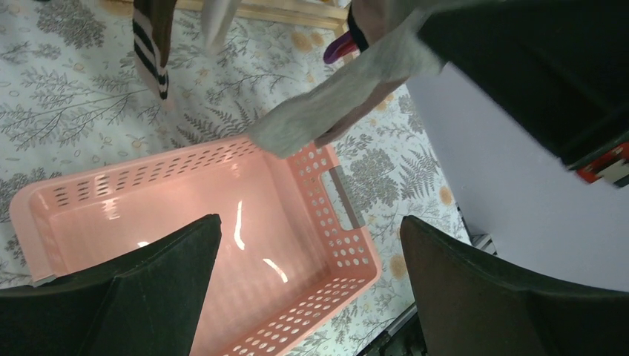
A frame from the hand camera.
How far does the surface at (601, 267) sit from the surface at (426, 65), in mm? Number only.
672
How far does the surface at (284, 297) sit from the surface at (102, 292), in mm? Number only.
344
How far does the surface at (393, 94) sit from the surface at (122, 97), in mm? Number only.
480
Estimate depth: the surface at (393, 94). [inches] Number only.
25.2
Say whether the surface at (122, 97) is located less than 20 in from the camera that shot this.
Yes
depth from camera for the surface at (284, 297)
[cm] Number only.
39.0
